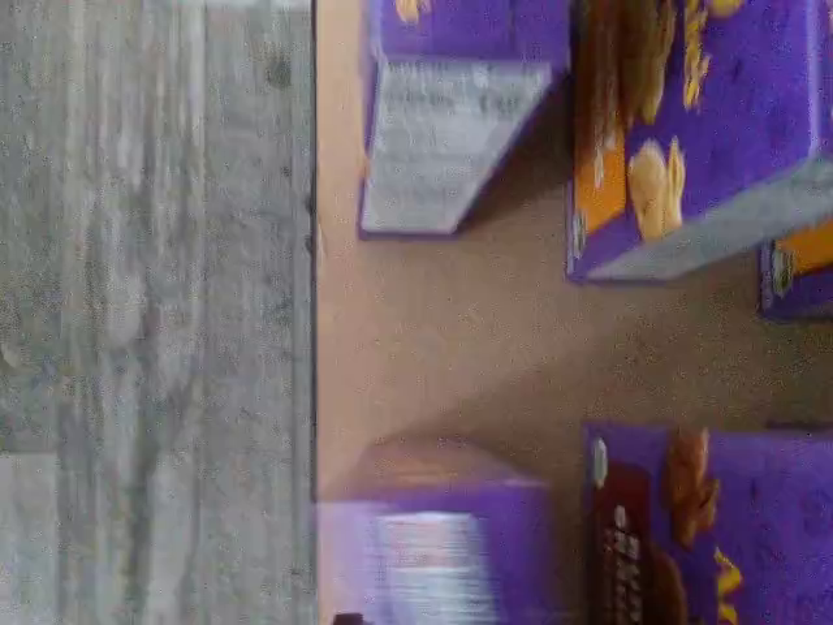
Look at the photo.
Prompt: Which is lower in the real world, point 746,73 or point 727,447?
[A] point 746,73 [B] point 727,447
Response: [B] point 727,447

